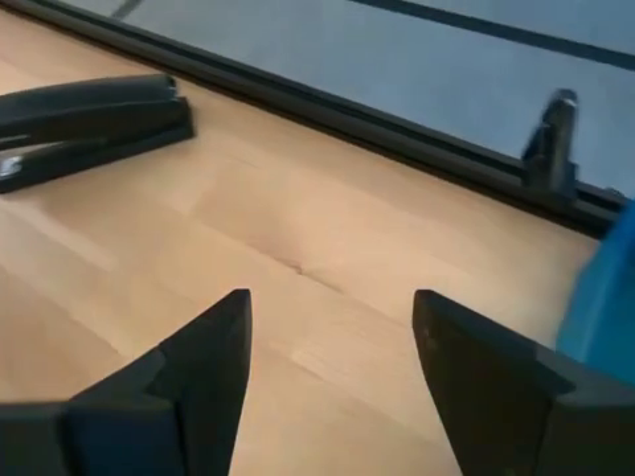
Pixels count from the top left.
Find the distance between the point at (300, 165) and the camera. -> 29.4 cm from the camera.
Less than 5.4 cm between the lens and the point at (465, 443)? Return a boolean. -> False
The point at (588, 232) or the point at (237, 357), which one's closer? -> I'd say the point at (237, 357).
